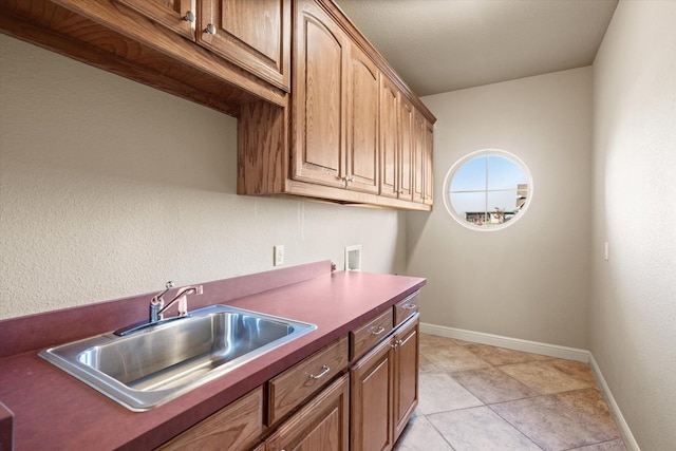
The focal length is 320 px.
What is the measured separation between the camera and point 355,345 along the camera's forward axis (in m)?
1.26

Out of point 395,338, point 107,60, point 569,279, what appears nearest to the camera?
point 107,60

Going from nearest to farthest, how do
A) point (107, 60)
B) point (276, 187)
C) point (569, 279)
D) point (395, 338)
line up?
point (107, 60), point (276, 187), point (395, 338), point (569, 279)

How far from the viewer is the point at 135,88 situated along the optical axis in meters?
1.17

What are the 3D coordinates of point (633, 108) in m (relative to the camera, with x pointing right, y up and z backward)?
(1.65, 0.66, -1.80)

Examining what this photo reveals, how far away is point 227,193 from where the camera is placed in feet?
4.97

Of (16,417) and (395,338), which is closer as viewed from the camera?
(16,417)

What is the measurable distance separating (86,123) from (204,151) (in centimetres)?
43

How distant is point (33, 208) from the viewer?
0.94m

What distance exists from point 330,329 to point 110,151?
3.19 feet

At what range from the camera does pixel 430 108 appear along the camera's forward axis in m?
3.52

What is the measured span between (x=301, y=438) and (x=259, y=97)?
1.22m

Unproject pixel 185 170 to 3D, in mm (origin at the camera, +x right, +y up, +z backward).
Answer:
(-638, 230, -1344)

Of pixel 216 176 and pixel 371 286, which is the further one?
pixel 371 286

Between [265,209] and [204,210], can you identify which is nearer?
[204,210]

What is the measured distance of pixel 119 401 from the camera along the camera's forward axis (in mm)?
659

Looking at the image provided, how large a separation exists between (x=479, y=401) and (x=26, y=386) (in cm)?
244

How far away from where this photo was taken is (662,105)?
142 centimetres

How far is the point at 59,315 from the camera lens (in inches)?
37.9

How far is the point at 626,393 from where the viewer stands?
1.86 metres

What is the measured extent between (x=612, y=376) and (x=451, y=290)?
4.81 ft

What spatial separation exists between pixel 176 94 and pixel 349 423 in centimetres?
146

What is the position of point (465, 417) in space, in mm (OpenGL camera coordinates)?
(824, -1245, -2080)
